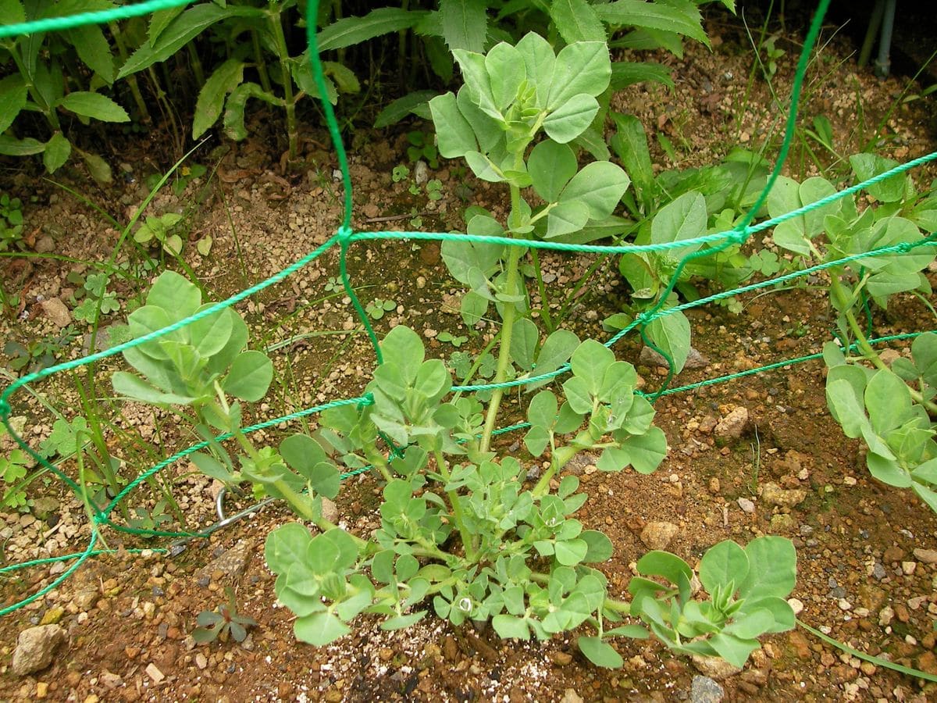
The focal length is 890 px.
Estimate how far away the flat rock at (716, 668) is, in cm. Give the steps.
Opposite edges: (691, 657), (735, 674)
Real size: about 3.0 cm
Size in the image = sqrt((735 - 691)^2 + (674 - 657)^2) = 47 px
Depth = focal length * real size / size in the image = 890 * 3.0 / 47 = 56.8 cm
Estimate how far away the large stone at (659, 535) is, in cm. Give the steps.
Opposite edges: (639, 535), (677, 535)
Real size: about 2.6 cm
Size in the image = 677 - 639 = 38 px
Depth = focal length * real size / size in the image = 890 * 2.6 / 38 = 60.9 cm
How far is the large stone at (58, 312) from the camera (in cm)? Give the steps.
Opposite edges: (47, 298), (65, 326)
Real size: about 3.0 cm
Size in the image = sqrt((65 - 47)^2 + (326 - 298)^2) = 33 px
Depth = focal length * real size / size in the image = 890 * 3.0 / 33 = 80.9 cm
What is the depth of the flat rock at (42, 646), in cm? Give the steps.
Opposite edges: (51, 624), (19, 676)
Real size: about 3.9 cm
Size in the image = sqrt((51 - 19)^2 + (676 - 624)^2) = 61 px
Depth = focal length * real size / size in the image = 890 * 3.9 / 61 = 56.9 cm
